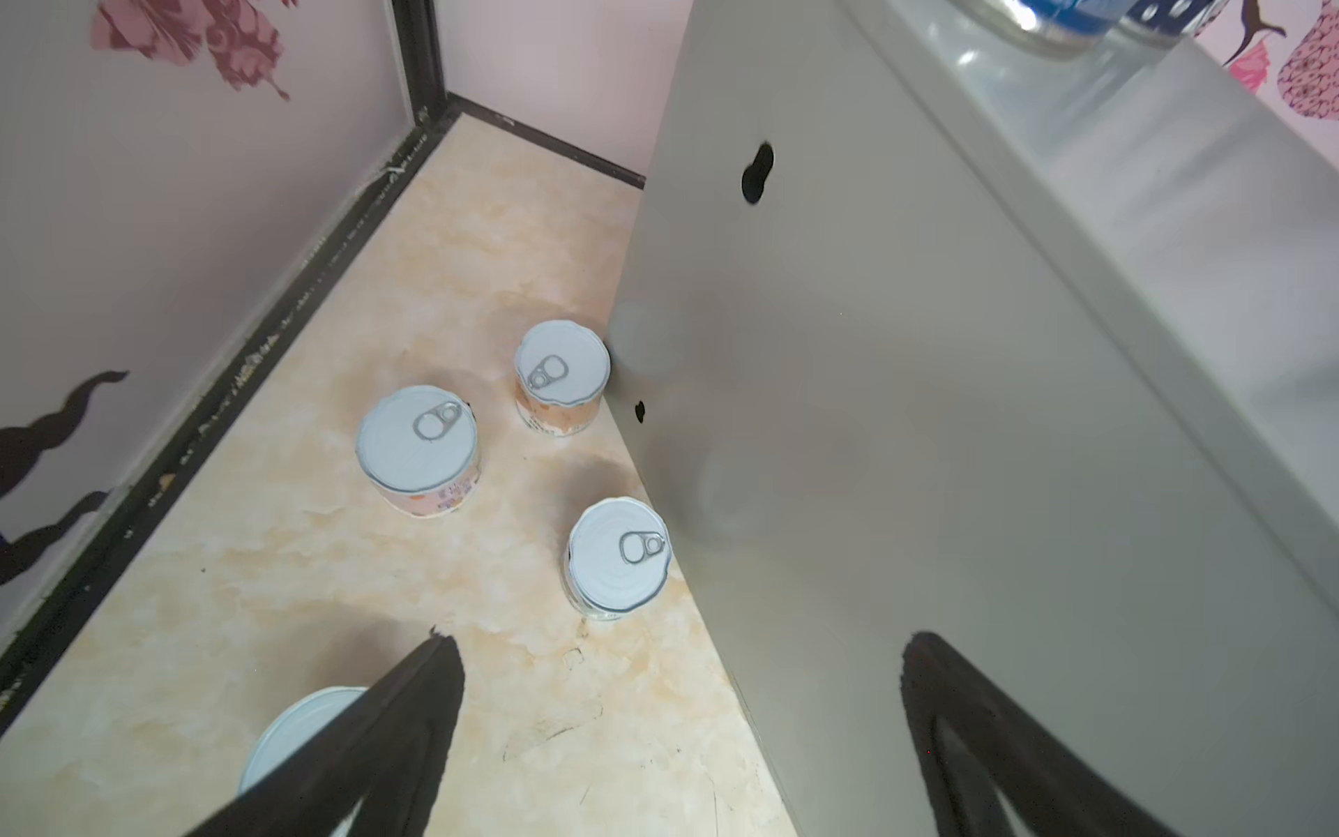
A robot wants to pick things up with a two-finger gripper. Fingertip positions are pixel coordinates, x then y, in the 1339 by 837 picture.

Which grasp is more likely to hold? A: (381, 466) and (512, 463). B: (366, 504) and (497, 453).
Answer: B

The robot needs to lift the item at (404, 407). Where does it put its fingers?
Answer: [[361, 485], [487, 428]]

